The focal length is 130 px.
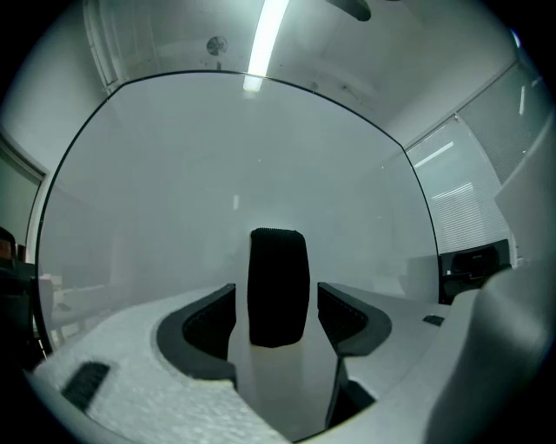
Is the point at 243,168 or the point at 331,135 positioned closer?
the point at 243,168

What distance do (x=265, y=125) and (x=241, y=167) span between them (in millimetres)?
100

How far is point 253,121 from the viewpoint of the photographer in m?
0.182

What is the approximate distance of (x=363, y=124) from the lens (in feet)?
1.146

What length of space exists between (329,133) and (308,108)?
90 mm

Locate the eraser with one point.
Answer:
(278, 287)

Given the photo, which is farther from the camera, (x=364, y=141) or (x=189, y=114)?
(x=364, y=141)

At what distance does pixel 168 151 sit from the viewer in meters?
0.127

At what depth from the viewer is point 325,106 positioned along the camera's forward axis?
0.290m

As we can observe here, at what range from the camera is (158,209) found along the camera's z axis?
113mm

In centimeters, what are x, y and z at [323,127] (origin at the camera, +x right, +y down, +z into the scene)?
(9.7, -20.3, 24.0)

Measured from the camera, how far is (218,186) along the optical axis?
140mm

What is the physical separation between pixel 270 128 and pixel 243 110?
0.064 metres

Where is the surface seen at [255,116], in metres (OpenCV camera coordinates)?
(-0.039, -0.180, 0.187)

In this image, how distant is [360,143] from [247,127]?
0.286m

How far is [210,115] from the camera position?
161 mm

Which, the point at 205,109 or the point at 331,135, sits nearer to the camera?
the point at 205,109

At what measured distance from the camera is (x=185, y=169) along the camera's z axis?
13.0cm
